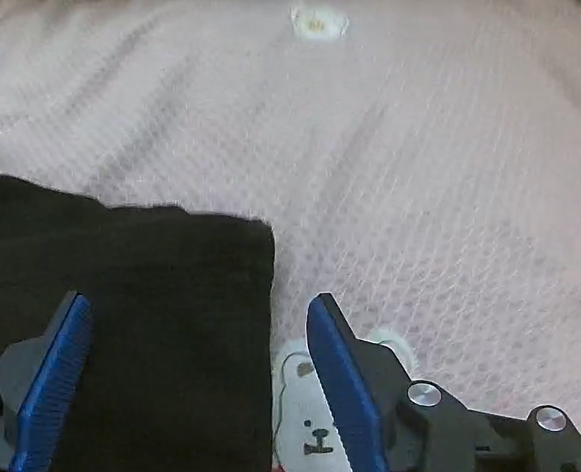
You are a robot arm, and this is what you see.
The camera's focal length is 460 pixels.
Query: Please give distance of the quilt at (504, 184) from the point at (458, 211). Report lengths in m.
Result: 0.026 meters.
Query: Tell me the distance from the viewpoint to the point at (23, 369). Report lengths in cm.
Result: 7.9 centimeters.
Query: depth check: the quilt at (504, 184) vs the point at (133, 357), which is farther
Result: The quilt at (504, 184).
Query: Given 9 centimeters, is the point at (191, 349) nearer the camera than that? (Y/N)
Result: N.
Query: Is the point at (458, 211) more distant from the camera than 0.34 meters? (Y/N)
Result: N.
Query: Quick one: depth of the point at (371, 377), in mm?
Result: 91 millimeters.
